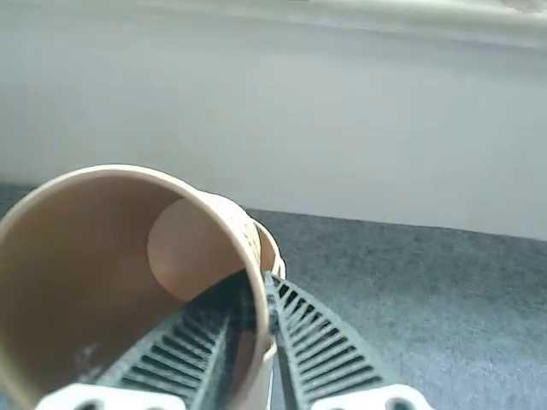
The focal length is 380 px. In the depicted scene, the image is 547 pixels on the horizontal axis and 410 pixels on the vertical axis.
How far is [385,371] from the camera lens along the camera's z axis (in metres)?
0.085

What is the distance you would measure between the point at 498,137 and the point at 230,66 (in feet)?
0.906

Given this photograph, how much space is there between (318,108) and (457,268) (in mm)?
245

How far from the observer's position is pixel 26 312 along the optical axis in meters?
0.117

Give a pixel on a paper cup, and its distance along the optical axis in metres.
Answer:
(112, 257), 0.154 metres

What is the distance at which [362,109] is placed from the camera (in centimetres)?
38.3

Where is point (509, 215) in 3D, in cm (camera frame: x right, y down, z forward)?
(27.1, 1.2, 46.4)

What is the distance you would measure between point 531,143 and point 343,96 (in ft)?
0.654

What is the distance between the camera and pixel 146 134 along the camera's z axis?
429 millimetres

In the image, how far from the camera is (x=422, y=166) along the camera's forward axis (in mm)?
426

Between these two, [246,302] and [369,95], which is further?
[369,95]

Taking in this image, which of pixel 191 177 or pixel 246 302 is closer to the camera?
pixel 246 302

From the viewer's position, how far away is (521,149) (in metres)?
0.400

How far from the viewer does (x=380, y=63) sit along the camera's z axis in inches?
13.75

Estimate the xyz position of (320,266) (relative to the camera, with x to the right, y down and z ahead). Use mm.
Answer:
(42, 69, 433)

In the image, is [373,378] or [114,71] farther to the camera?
[114,71]

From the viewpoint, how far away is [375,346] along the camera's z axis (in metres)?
0.369

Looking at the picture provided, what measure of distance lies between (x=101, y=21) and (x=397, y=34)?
26.1 cm
